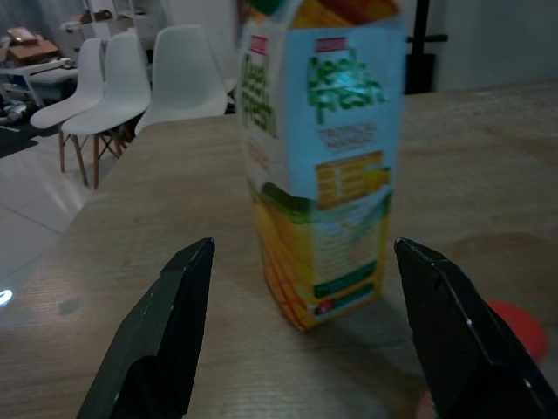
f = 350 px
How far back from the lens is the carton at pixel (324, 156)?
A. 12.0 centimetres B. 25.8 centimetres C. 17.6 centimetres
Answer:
C. 17.6 centimetres
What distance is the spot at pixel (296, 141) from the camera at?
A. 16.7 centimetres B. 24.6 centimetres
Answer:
A. 16.7 centimetres
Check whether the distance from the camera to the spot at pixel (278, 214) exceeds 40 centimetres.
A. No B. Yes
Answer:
A. No
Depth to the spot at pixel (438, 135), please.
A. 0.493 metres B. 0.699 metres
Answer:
A. 0.493 metres
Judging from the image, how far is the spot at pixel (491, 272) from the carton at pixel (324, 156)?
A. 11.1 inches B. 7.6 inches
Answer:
B. 7.6 inches
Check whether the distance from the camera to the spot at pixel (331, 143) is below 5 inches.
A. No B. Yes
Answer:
A. No
